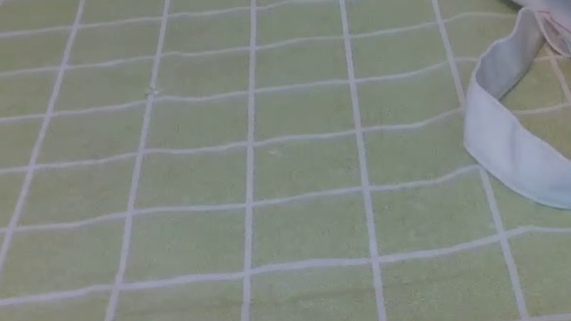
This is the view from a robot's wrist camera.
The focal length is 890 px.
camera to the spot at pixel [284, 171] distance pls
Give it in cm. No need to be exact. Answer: Estimated at 37 centimeters.
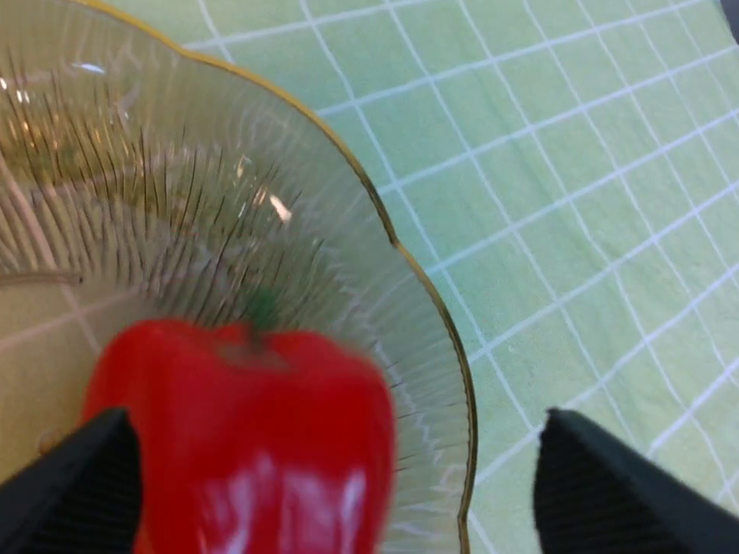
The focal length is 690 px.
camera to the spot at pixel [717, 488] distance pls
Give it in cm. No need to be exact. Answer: Estimated at 36 centimeters.
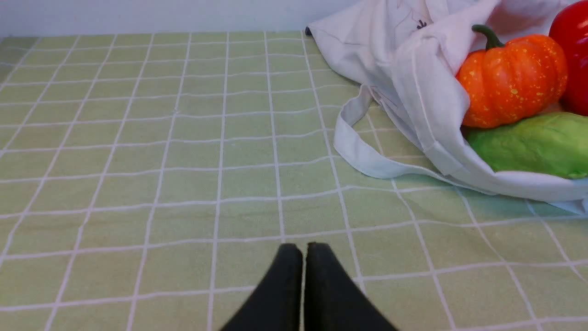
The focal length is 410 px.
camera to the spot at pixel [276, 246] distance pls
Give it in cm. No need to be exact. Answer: Estimated at 29 centimeters.
